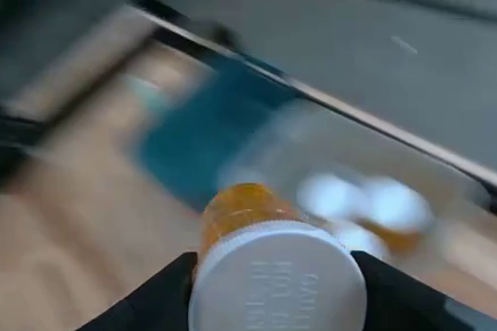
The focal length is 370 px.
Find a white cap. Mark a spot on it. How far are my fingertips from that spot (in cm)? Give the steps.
Where the fingertips would meet: pixel (279, 267), depth ≈ 10.9 cm
White cap: pixel (279, 296), depth ≈ 8.7 cm
Ahead = object depth - fingertip depth = 8.7 - 10.9 = -2.2 cm
Right of the fingertips ≈ -0.2 cm
Down from the fingertips ≈ 0.3 cm
Straight-line distance = √(ahead² + right² + down²) = √((-2.2)² + (-0.2)² + 0.3²) = 2.2 cm
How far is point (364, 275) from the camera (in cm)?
9.0
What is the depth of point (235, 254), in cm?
8.3
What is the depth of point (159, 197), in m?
0.51
